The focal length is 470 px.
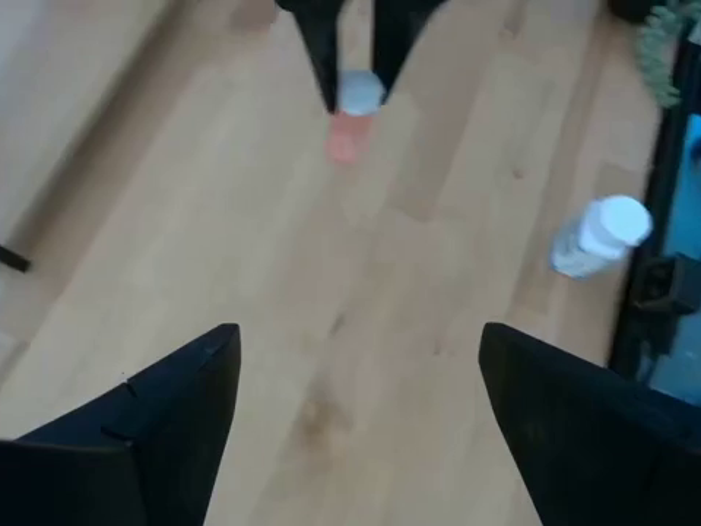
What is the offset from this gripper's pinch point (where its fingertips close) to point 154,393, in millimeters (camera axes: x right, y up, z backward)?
(-31, 0, 41)

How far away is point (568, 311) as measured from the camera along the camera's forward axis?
0.45m

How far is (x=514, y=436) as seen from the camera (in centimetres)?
9.3

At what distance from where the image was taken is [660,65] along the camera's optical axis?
1.800ft

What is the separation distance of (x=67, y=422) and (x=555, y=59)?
61.0 cm

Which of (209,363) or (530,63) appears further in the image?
(530,63)

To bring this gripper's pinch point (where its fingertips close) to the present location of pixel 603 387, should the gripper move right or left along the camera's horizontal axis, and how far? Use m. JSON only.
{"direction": "right", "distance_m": 0.037}

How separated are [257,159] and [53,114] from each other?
190 mm

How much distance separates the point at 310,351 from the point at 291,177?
6.78 inches

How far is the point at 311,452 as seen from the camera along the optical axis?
0.39 metres

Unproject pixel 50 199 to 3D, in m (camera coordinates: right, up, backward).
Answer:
(-0.289, 0.061, -0.433)

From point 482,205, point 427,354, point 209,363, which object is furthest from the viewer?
point 482,205

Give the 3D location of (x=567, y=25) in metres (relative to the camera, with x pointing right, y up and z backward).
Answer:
(0.249, 0.275, -0.565)

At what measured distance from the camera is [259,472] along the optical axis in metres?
0.38

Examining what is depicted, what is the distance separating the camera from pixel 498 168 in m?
0.49

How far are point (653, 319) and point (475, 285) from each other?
0.504ft

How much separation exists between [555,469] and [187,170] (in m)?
0.44

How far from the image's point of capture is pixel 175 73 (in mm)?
491

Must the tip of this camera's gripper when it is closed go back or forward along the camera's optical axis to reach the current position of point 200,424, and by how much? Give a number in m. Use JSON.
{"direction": "back", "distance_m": 0.030}

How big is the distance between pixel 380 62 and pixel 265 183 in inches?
8.89

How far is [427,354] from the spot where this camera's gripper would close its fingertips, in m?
0.33

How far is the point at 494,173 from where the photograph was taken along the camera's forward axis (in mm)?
492

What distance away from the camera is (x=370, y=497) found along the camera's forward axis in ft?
1.26

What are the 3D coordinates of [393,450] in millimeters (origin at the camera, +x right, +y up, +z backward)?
(35, -157, -397)

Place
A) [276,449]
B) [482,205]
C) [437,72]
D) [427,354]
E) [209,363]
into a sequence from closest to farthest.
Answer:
[209,363], [276,449], [427,354], [482,205], [437,72]

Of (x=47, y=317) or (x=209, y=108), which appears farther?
(x=209, y=108)

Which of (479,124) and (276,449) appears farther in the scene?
(479,124)
